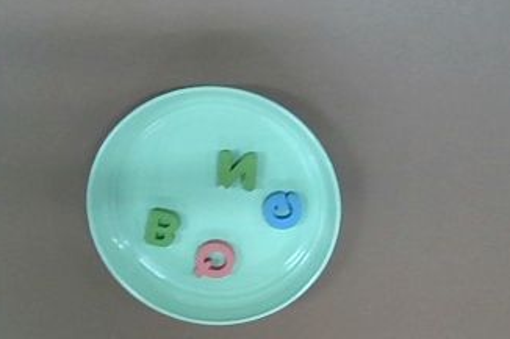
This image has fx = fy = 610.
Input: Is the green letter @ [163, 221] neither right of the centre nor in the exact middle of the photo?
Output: yes
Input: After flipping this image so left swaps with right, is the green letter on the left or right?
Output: right
